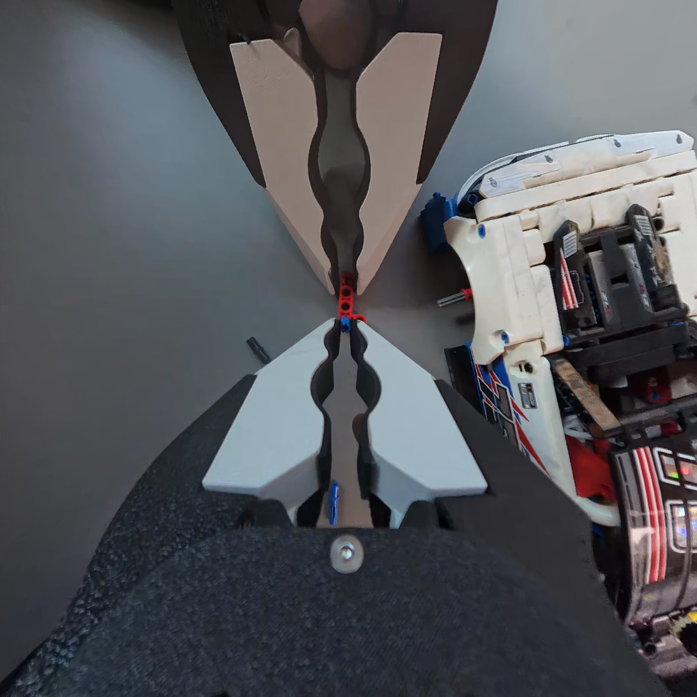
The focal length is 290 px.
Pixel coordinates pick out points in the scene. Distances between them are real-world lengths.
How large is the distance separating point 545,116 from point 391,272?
0.128m

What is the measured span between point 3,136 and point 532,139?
0.290 meters

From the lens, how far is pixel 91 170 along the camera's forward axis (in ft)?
0.515

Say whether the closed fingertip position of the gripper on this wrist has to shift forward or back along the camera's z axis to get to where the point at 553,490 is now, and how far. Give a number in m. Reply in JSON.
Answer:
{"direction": "back", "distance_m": 0.090}

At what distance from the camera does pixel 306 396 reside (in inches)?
3.44

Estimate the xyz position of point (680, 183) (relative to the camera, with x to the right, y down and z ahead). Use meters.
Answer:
(0.147, -0.073, 0.130)

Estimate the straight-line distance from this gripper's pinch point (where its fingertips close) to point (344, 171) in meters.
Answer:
0.087

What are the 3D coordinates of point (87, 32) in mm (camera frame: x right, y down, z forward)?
(-137, -166, 153)

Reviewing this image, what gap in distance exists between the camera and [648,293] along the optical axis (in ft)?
0.420

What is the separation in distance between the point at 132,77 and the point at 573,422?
11.10 inches

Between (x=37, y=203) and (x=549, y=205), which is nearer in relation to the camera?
(x=549, y=205)

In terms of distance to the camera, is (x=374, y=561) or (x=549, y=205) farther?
(x=549, y=205)

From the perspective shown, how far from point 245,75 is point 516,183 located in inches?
4.38

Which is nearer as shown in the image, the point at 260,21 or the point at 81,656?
the point at 81,656

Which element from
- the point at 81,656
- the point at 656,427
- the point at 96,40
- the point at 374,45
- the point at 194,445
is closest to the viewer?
the point at 81,656

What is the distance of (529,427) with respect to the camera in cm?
13.6

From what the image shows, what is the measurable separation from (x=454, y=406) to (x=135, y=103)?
219 mm

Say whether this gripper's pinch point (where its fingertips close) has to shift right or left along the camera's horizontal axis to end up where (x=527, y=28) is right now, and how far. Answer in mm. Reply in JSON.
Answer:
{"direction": "right", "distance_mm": 103}

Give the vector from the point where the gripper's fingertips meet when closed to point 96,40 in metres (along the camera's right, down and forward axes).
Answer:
(-0.133, -0.148, 0.001)

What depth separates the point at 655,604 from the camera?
0.121 meters

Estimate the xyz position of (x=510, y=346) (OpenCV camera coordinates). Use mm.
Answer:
(74, -1, 134)

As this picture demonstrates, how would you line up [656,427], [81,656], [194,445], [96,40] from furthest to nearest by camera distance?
[96,40] → [656,427] → [194,445] → [81,656]

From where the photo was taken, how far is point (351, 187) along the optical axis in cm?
16.6

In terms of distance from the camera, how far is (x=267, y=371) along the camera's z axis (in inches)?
3.83

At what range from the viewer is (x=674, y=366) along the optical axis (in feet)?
0.473

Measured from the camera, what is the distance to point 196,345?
0.542 feet

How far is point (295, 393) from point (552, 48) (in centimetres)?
24.4
